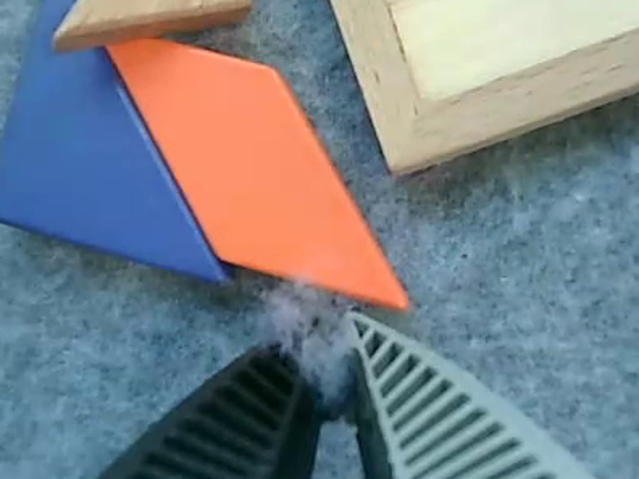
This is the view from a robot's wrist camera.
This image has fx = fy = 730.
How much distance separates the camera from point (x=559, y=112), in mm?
120 mm.

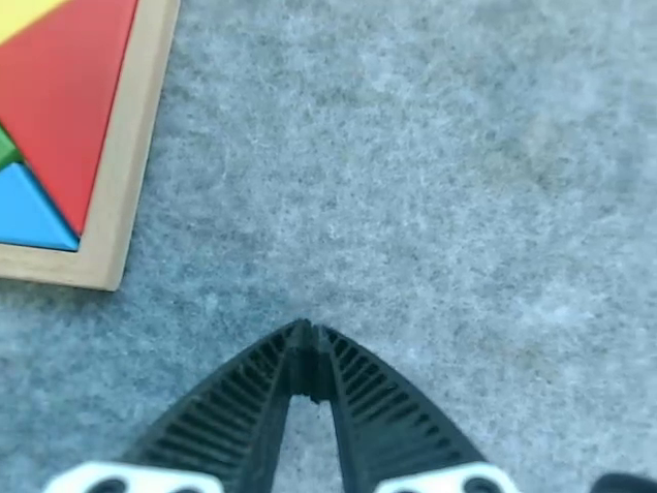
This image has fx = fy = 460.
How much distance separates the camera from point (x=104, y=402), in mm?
137 mm.

